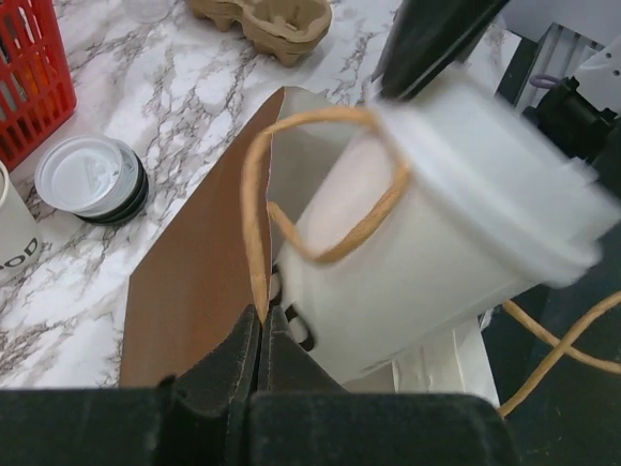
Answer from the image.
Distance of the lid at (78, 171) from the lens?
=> 44.1 cm
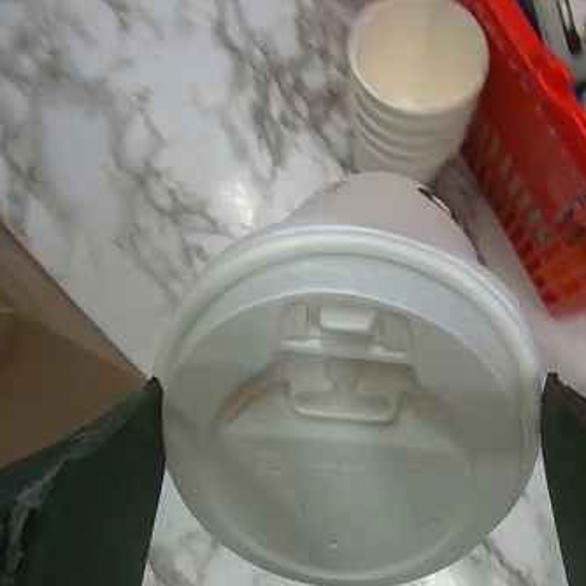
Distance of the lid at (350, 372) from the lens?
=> 13.8 cm
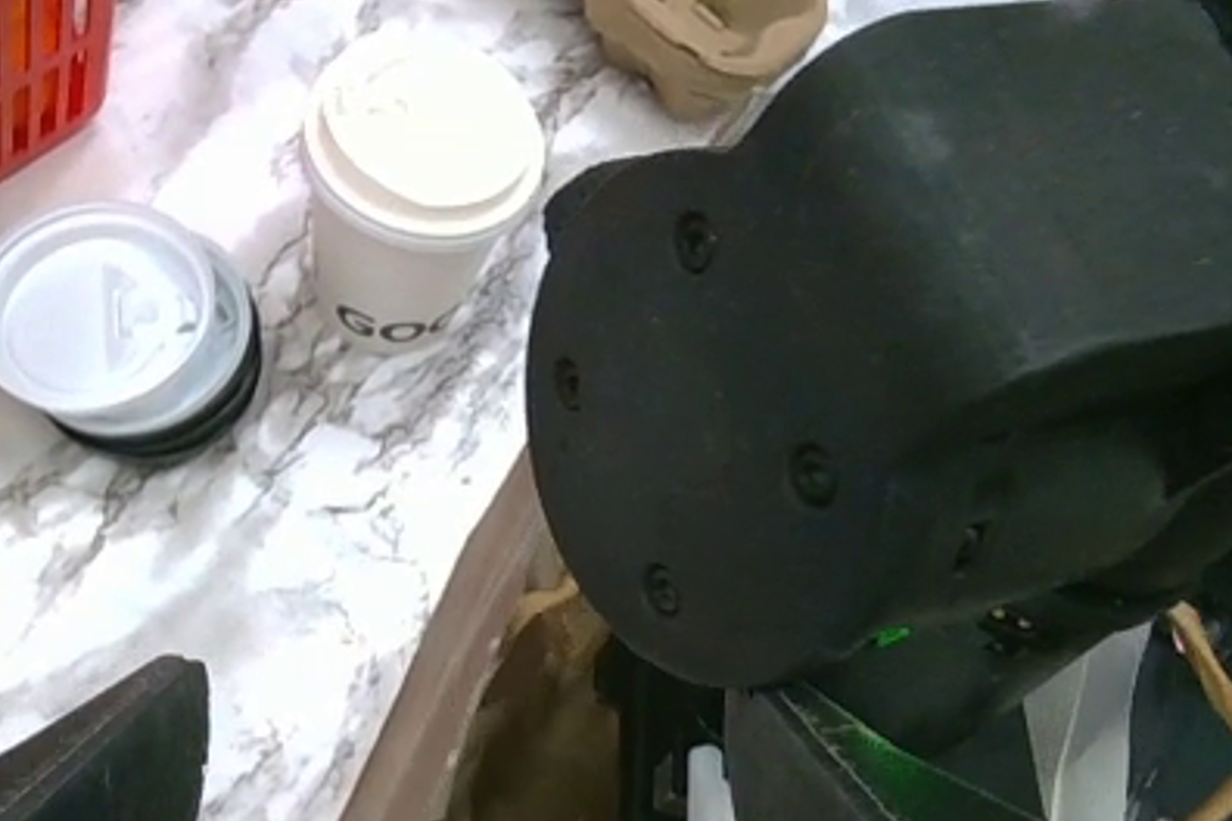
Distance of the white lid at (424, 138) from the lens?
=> 43.4 cm
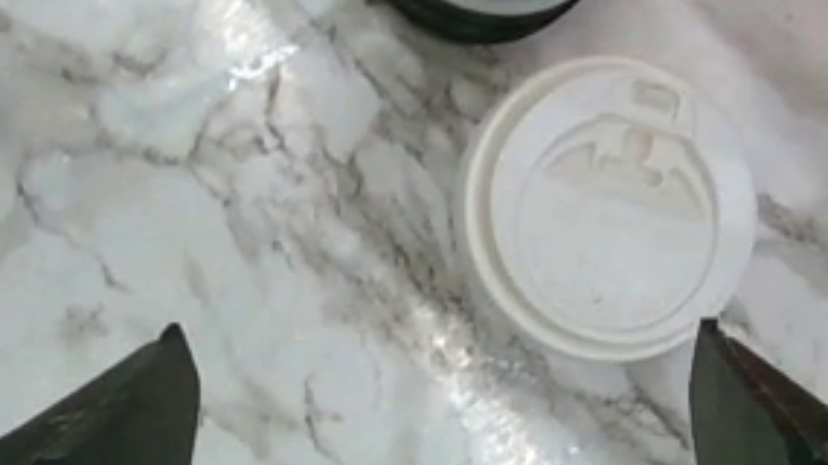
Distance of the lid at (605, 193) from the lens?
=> 32.4 cm
